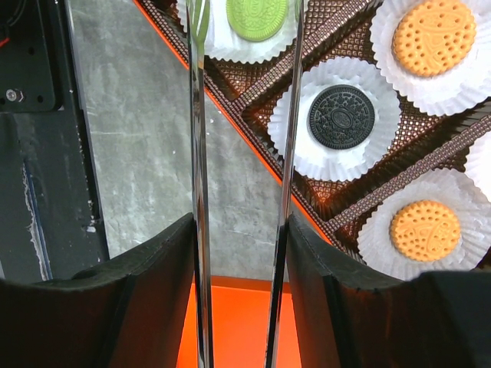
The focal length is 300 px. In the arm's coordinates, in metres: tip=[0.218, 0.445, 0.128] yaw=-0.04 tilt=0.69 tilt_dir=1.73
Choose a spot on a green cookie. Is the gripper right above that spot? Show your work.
Green cookie: at (256, 19)
Where the gripper would land: (267, 178)
Offset right in the image ≈ -0.007 m
Offset up in the image ≈ 0.118 m
Image right, in the arm's axes = (cos(yaw), sin(yaw)) = (cos(-0.04), sin(-0.04)) = (0.999, -0.040)
Image up, in the arm's axes = (-sin(yaw), cos(yaw)) = (0.040, 0.999)
Move = offset right × image right + offset up × image up = -0.007 × (0.999, -0.040) + 0.118 × (0.040, 0.999) = (-0.002, 0.118) m
Goal = tip + move = (0.218, 0.445) + (-0.002, 0.118) = (0.216, 0.563) m
Distance to move = √((-0.002)² + 0.118²) = 0.118 m
Lined up (within 0.02 m)? 0.118 ≥ 0.02, so no
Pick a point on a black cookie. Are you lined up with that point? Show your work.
Black cookie: at (341, 116)
Where the gripper would land: (267, 178)
Offset right in the image ≈ 0.056 m
Offset up in the image ≈ 0.051 m
Image right, in the arm's axes = (cos(yaw), sin(yaw)) = (cos(-0.04), sin(-0.04)) = (0.999, -0.040)
Image up, in the arm's axes = (-sin(yaw), cos(yaw)) = (0.040, 0.999)
Move = offset right × image right + offset up × image up = 0.056 × (0.999, -0.040) + 0.051 × (0.040, 0.999) = (0.058, 0.049) m
Goal = tip + move = (0.218, 0.445) + (0.058, 0.049) = (0.276, 0.494) m
Distance to move = √(0.058² + 0.049²) = 0.076 m
Lined up (within 0.02 m)? 0.076 ≥ 0.02, so no
